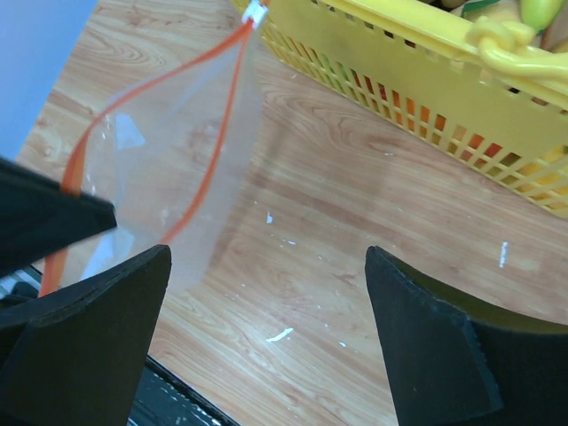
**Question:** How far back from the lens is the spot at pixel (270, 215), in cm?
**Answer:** 42.8 cm or so.

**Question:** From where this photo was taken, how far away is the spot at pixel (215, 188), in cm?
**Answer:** It's 45.9 cm away.

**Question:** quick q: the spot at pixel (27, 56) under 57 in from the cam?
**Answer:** Yes.

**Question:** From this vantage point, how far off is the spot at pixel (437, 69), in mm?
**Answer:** Close to 221 mm.

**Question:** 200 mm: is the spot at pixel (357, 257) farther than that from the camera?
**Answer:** Yes.

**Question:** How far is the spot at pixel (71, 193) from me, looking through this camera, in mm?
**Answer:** It's roughly 202 mm from the lens.

